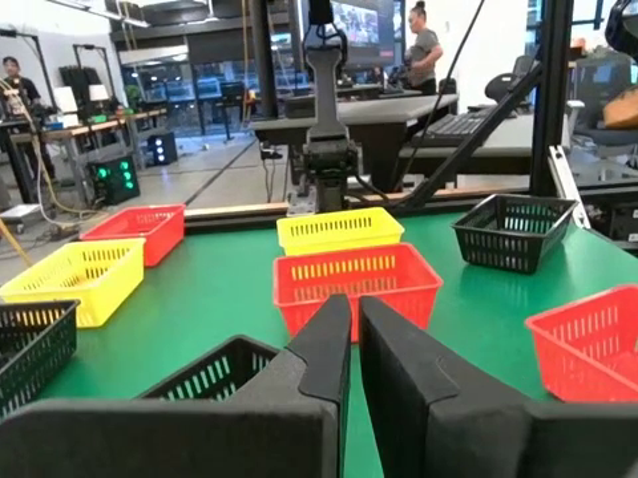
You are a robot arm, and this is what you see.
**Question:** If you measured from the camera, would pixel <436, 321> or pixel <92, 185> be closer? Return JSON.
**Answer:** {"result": "pixel <436, 321>"}

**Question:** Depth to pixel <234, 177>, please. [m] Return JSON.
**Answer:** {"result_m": 4.841}

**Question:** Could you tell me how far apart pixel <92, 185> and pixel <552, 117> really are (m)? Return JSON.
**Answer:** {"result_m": 4.615}

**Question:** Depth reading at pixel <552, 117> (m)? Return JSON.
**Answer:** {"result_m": 0.706}

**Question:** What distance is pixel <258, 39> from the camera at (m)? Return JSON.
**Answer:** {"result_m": 1.089}

